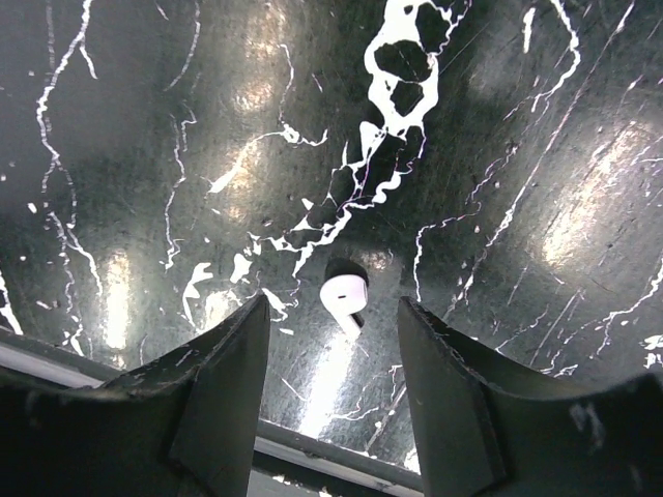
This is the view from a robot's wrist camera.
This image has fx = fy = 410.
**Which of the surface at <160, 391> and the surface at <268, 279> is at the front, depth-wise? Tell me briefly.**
The surface at <160, 391> is nearer the lens.

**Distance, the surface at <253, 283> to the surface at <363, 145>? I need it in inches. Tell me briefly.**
Roughly 2.9 inches in a straight line.

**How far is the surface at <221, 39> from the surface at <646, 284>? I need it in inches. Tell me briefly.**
Roughly 6.6 inches.

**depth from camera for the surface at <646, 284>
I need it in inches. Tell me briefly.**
The camera is 5.7 inches from the surface at <646, 284>.

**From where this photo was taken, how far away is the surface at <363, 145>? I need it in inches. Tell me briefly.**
5.4 inches.

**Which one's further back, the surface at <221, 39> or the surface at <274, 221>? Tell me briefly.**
The more distant is the surface at <274, 221>.

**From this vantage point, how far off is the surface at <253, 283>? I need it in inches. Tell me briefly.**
I'd say 6.7 inches.

